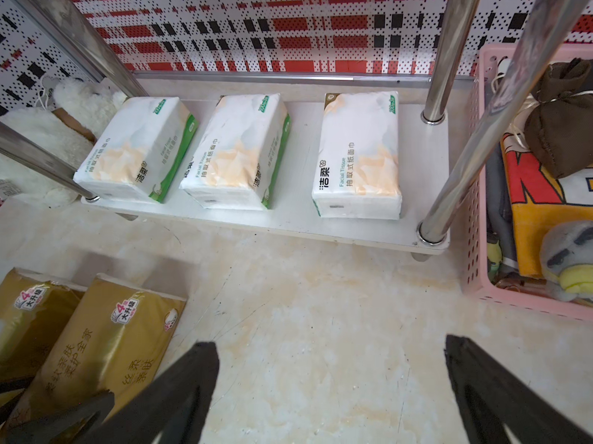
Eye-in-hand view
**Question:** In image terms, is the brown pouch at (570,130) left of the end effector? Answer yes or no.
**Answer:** no

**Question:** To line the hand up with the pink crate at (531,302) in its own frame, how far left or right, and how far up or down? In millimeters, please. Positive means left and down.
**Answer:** [-177, 73]

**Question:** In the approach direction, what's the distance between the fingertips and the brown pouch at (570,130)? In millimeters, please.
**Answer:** 208

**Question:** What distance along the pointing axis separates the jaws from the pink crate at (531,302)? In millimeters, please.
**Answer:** 105

